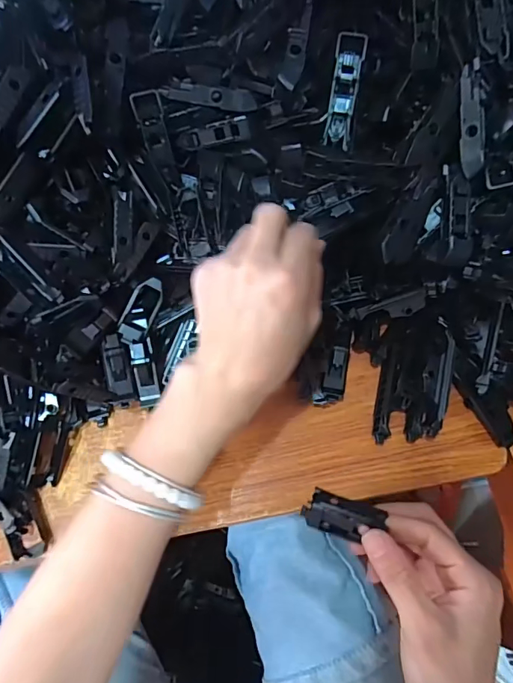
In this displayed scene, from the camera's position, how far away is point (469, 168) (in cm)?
29.8

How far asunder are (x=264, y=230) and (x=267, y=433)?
0.162 m

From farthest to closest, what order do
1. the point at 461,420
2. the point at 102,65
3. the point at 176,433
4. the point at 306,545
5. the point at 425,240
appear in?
1. the point at 306,545
2. the point at 461,420
3. the point at 425,240
4. the point at 102,65
5. the point at 176,433

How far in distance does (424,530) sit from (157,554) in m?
0.156

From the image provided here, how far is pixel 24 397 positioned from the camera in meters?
0.313

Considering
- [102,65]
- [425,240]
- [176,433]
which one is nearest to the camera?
[176,433]

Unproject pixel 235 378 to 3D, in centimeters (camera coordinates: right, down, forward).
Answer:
(-1.2, 2.1, 25.4)

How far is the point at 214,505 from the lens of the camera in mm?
321

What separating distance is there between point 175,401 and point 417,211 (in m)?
0.204

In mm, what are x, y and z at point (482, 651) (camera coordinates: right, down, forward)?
(117, 160, 231)

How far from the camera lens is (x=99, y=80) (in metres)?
0.279

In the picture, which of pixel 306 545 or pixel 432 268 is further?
pixel 306 545

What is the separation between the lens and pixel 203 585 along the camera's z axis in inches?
25.30

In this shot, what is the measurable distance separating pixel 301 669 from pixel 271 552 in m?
0.094

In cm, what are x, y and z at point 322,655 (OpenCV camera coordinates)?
(5.6, 26.8, 38.1)

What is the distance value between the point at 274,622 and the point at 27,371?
30.9cm

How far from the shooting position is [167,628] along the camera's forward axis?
60.8 cm

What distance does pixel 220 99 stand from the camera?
1.002 feet

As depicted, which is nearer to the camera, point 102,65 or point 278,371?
point 278,371

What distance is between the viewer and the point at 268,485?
0.329 m

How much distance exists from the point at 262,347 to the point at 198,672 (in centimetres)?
56.5

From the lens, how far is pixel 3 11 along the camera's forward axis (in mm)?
263

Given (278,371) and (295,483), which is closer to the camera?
(278,371)
